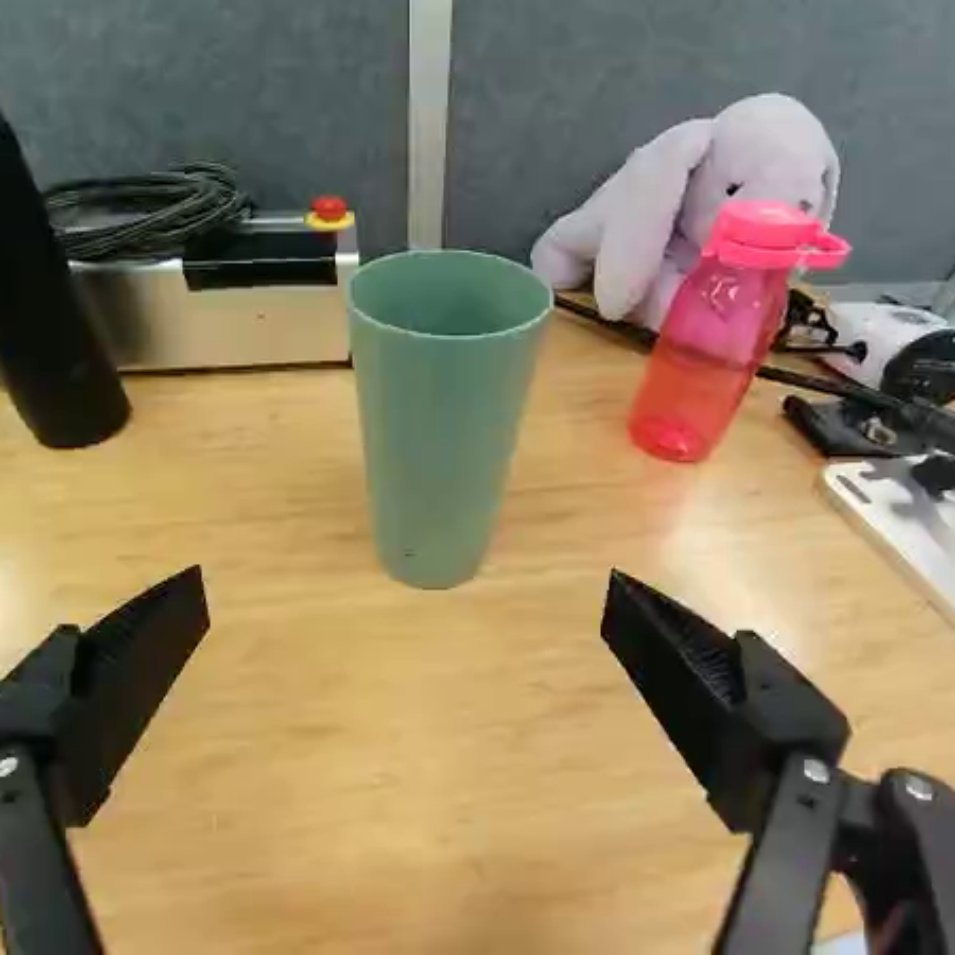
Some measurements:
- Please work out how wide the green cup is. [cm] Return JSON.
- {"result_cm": 7.4}
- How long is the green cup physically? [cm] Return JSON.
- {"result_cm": 17.6}
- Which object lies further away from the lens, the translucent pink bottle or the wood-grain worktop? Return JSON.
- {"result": "translucent pink bottle"}
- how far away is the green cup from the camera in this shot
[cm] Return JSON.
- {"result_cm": 21.4}
